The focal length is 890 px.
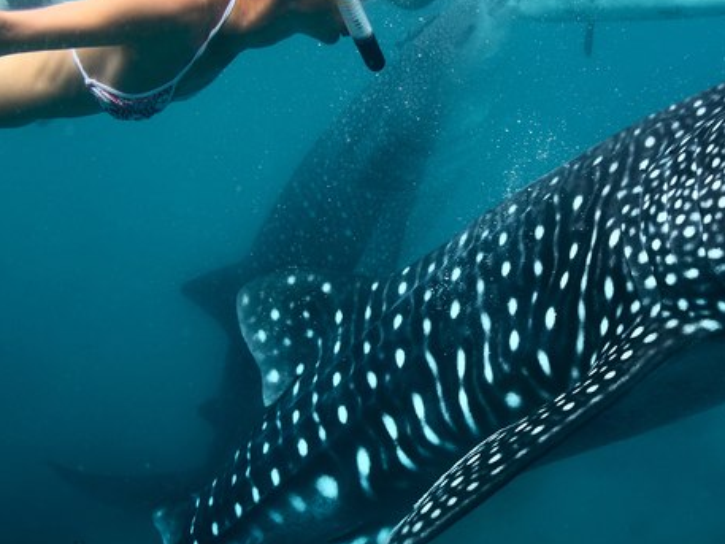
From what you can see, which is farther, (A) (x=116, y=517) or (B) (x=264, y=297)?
(A) (x=116, y=517)

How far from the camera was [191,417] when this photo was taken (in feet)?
53.1

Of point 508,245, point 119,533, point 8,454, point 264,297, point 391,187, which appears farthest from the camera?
point 8,454

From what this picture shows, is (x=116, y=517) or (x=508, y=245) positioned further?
(x=116, y=517)

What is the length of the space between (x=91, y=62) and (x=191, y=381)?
47.9 feet

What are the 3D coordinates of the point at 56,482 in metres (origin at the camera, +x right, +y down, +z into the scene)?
(-4.42, 3.07, 13.52)

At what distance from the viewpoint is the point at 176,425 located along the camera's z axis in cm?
1579

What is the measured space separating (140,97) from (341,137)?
5.07 metres

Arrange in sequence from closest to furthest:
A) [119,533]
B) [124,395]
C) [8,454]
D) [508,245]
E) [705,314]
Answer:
[705,314] < [508,245] < [119,533] < [8,454] < [124,395]

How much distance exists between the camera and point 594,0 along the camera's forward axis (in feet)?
53.1

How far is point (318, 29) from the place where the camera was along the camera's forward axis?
215 inches

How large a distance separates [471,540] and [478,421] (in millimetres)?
6725

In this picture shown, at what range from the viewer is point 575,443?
4.22 metres

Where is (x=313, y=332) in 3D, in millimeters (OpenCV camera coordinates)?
(-297, 379, 5667)

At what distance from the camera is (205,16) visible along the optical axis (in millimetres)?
4882

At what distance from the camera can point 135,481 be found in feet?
29.4

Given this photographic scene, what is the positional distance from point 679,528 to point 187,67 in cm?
980

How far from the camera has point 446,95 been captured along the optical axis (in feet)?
36.2

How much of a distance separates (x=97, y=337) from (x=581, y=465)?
16481mm

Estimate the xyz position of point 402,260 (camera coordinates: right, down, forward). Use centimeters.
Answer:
(49, -13, 1044)

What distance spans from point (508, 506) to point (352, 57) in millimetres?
35181

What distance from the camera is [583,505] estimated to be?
39.9 feet

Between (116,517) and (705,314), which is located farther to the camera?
(116,517)
